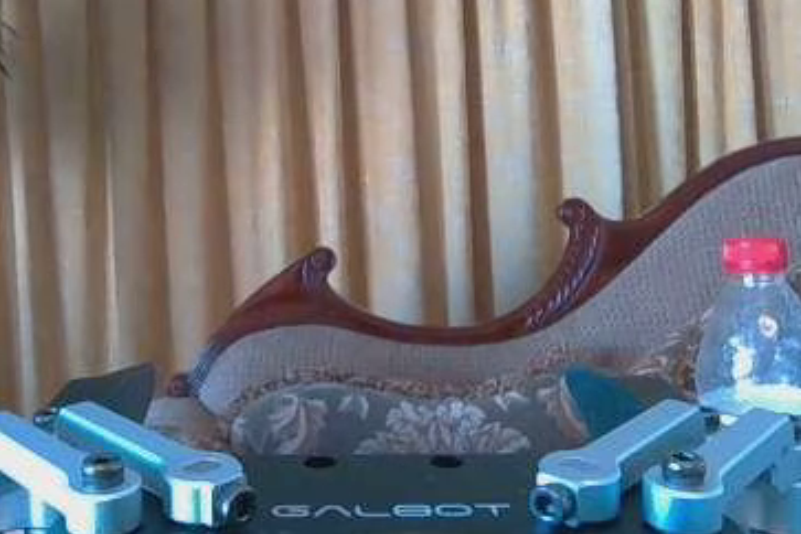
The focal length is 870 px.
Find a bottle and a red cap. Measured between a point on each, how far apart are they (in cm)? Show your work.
Bottle: at (760, 349), depth ≈ 46.0 cm
Red cap: at (744, 254), depth ≈ 47.2 cm
Gap across the image ≈ 5.0 cm
Depth gap = 47.2 − 46.0 = 1.2 cm
Distance = √(gap across the image² + depth gap²) = √(5.0² + 1.2²) = 5.1 cm
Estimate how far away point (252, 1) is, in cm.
241.5
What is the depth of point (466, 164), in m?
2.402
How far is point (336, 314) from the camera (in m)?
1.871
